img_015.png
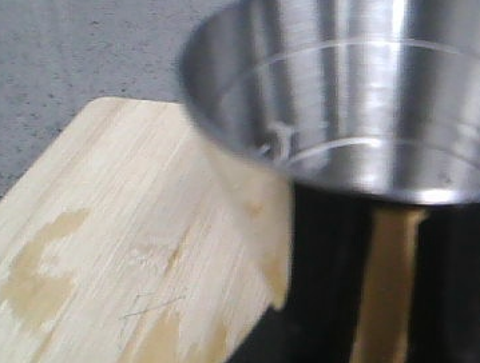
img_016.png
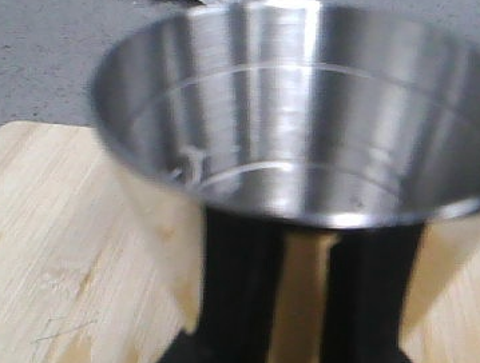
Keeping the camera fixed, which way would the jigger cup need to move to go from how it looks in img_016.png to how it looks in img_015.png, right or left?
Right
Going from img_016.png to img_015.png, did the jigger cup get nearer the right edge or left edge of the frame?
Right edge
